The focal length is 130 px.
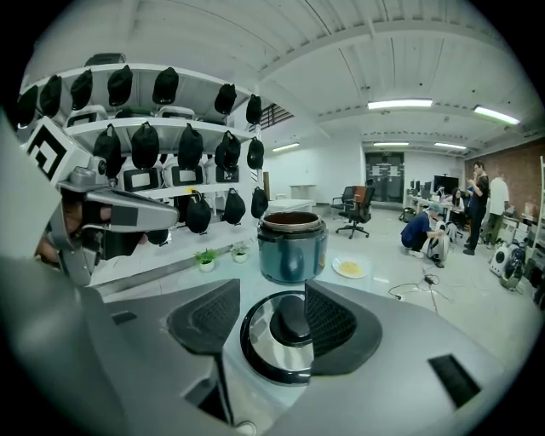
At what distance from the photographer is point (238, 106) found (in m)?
1.083

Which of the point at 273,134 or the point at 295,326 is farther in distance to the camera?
the point at 273,134

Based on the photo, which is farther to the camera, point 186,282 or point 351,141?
point 351,141

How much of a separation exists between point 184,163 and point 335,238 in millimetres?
2550

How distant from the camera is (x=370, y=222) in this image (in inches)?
118.78

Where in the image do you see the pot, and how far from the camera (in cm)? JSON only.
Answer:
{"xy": [293, 248], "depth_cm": 36.5}

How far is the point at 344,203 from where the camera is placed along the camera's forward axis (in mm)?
3195

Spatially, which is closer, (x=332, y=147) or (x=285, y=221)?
(x=285, y=221)

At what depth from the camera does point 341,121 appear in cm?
289.2

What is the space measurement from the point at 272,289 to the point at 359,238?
249.4cm

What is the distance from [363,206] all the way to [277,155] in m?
4.191

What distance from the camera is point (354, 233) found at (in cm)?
243.9

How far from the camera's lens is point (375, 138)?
326.7 centimetres

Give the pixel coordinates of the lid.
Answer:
(267, 352)

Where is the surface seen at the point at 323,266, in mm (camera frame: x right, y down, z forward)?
(186, 179, 421)

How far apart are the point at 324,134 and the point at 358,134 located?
1.176m

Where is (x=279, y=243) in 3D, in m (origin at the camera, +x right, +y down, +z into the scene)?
(0.026, 0.081, 0.373)

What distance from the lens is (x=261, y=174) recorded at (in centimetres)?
109.4

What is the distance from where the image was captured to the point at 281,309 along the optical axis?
0.231 metres
